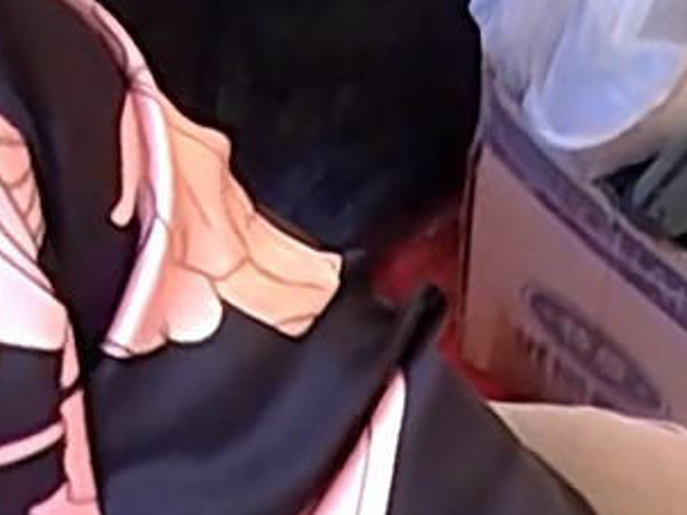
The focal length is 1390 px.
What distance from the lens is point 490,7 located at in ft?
2.238

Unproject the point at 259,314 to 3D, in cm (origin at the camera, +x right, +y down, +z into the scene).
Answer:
(-1.7, 1.2, 30.1)

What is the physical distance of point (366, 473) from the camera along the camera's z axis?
30.9 cm

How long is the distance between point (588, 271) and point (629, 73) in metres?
0.183

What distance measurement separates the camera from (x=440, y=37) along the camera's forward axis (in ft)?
2.823

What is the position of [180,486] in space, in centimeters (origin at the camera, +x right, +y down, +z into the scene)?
(-3.2, 4.6, 29.4)

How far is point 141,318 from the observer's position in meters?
0.277

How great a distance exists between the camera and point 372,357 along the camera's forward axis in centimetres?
32.7

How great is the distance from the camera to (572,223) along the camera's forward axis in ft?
2.283

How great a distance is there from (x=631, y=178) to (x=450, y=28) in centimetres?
26.6

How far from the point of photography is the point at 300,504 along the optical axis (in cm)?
30.8

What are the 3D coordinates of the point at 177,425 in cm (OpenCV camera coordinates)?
(-3.2, 3.3, 29.0)

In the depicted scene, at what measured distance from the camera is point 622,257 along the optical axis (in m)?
0.673

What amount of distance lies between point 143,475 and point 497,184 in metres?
0.485

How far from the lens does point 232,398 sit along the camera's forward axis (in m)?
0.299
